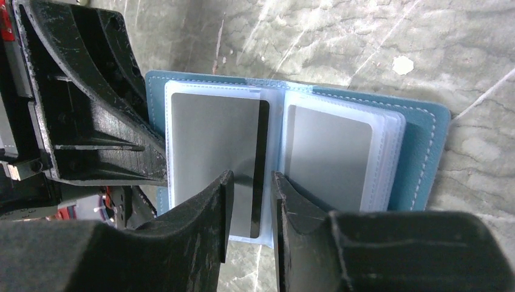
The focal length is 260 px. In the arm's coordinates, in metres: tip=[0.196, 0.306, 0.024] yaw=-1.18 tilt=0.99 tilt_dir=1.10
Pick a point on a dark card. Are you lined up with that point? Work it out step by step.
Dark card: at (261, 152)
Going straight down, the gripper lands at: (252, 177)
Gap right in the picture ≈ 0.007 m
Gap up in the picture ≈ 0.015 m
Picture right, in the arm's axes = (cos(yaw), sin(yaw)) = (cos(-1.18), sin(-1.18)) = (0.381, -0.925)
Picture up, in the arm's axes = (-sin(yaw), cos(yaw)) = (0.925, 0.381)
Move = gap right × picture right + gap up × picture up = 0.007 × (0.381, -0.925) + 0.015 × (0.925, 0.381) = (0.017, -0.001) m
New position = tip + move = (0.196, 0.306) + (0.017, -0.001) = (0.213, 0.305) m
Length of the move = √(0.017² + (-0.001)²) = 0.017 m
Lined up (within 0.02 m)? 0.017 < 0.02, so yes
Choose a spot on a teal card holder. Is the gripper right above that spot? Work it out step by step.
Teal card holder: at (419, 152)
Going straight down, the gripper lands at: (252, 177)
Gap right in the picture ≈ 0.079 m
Gap up in the picture ≈ 0.024 m
Picture right, in the arm's axes = (cos(yaw), sin(yaw)) = (cos(-1.18), sin(-1.18)) = (0.381, -0.925)
Picture up, in the arm's axes = (-sin(yaw), cos(yaw)) = (0.925, 0.381)
Move = gap right × picture right + gap up × picture up = 0.079 × (0.381, -0.925) + 0.024 × (0.925, 0.381) = (0.052, -0.064) m
New position = tip + move = (0.196, 0.306) + (0.052, -0.064) = (0.248, 0.242) m
Length of the move = √(0.052² + (-0.064)²) = 0.082 m
Lined up (within 0.02 m)? 0.082 ≥ 0.02, so no
